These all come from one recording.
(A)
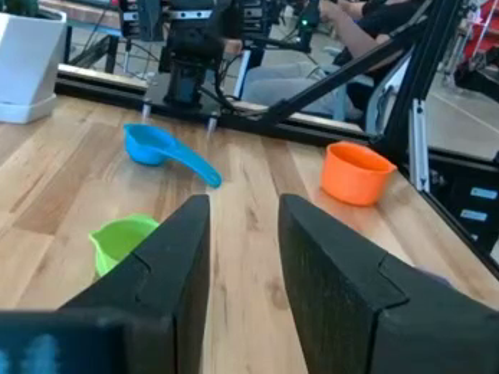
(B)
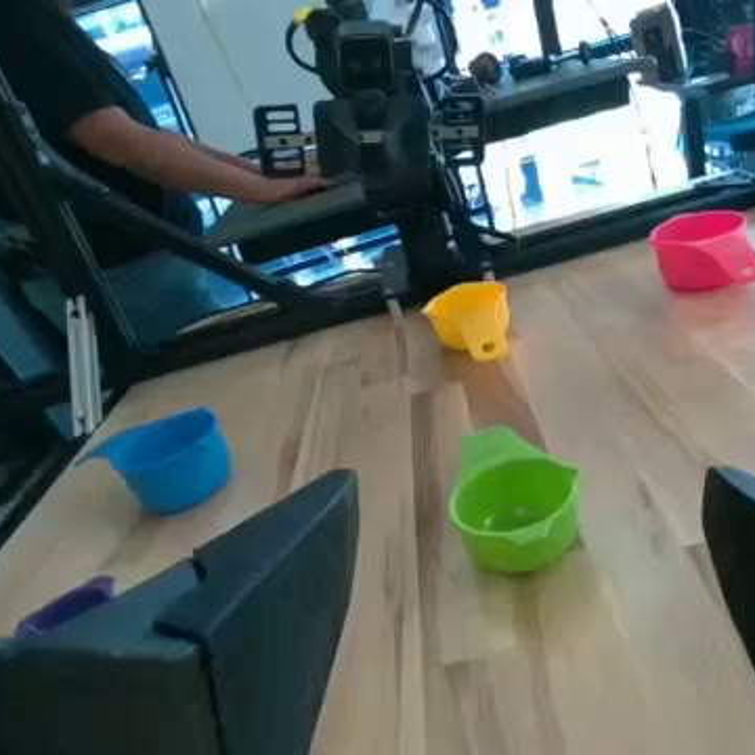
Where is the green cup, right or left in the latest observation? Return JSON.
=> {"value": "right"}
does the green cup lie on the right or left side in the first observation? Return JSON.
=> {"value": "left"}
